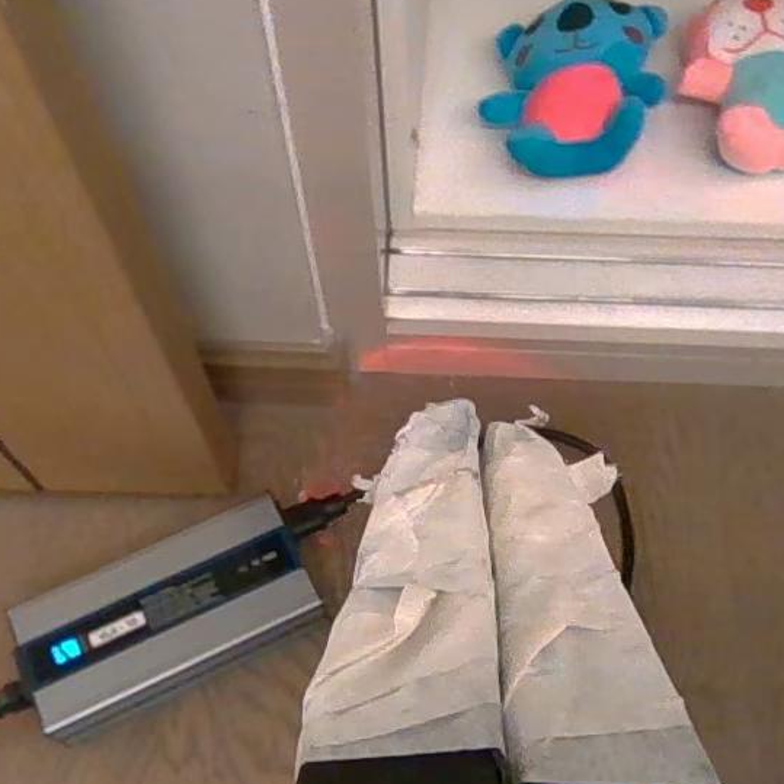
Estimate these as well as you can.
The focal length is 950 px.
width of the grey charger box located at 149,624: 10.9 centimeters
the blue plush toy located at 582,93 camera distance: 77.5 centimeters
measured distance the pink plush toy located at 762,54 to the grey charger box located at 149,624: 68.1 centimeters
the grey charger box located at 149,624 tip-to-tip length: 22.1 centimeters
